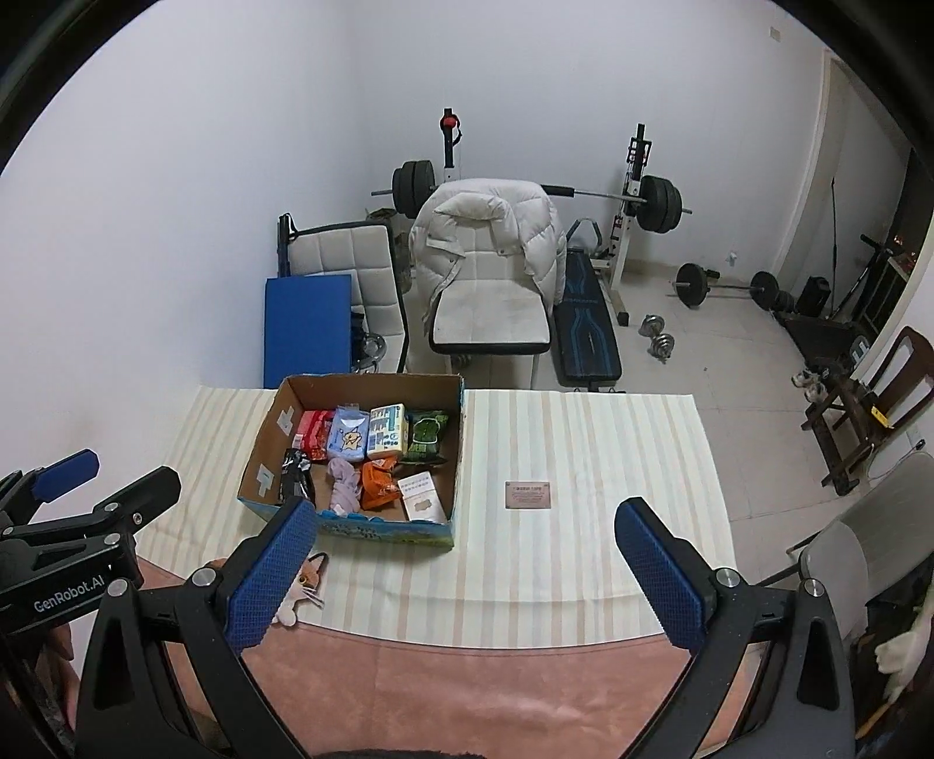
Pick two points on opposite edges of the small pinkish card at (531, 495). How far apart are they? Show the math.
Actual span ≈ 7.3 cm
Edge pixels: (505, 495), (550, 495)
Span in the image = 550 - 505 = 45 px
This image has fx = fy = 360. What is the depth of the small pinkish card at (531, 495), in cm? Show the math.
Depth = focal length · actual span / span in the image = 360 · 7.3 / 45 = 58.4 cm
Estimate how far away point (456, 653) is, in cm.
40.3
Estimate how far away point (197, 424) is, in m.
0.66
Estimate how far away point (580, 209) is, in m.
1.84
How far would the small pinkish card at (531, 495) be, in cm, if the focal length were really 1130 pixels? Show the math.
Depth = focal length · actual span / span in the image = 1130 · 7.3 / 45 = 183.3 cm
